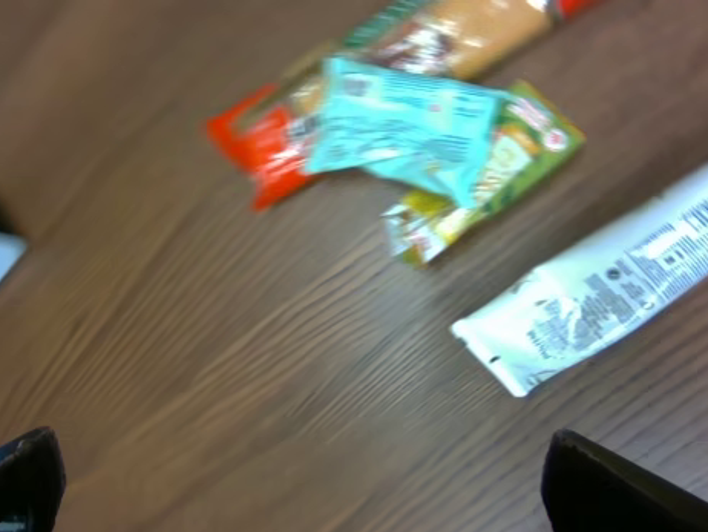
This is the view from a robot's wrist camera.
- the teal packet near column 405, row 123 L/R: right
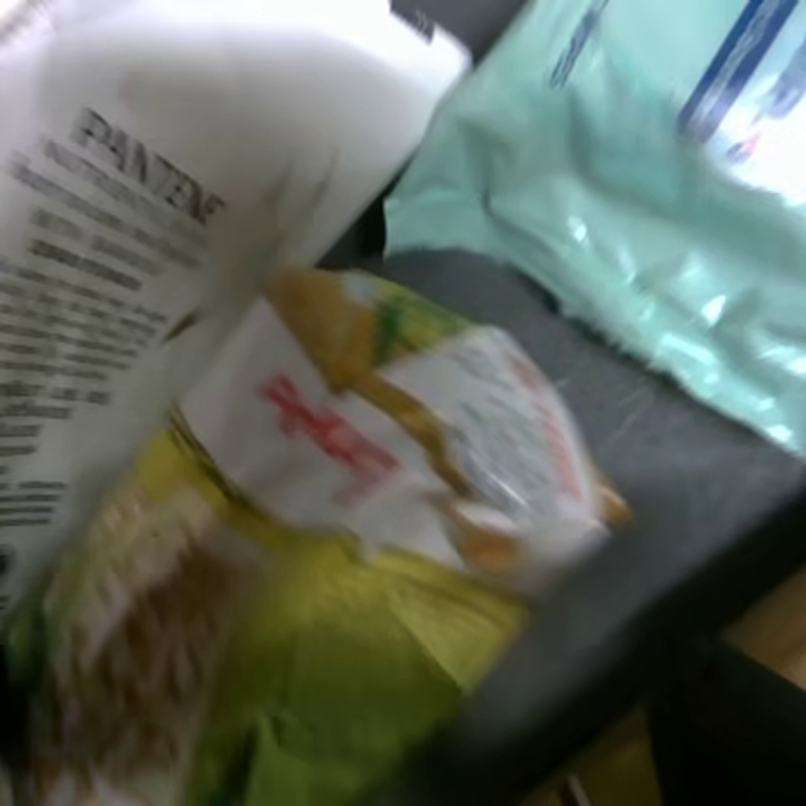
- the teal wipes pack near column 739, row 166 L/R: right
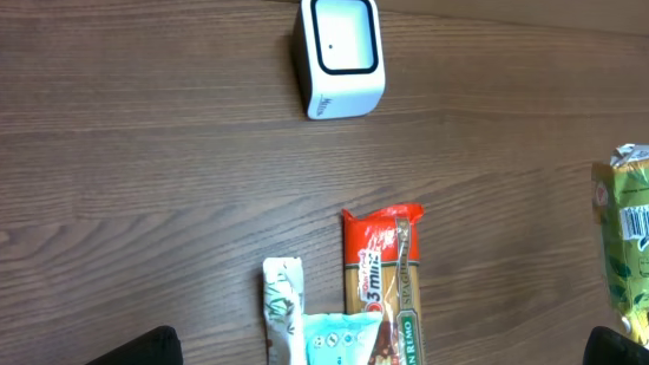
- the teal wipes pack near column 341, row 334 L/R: left
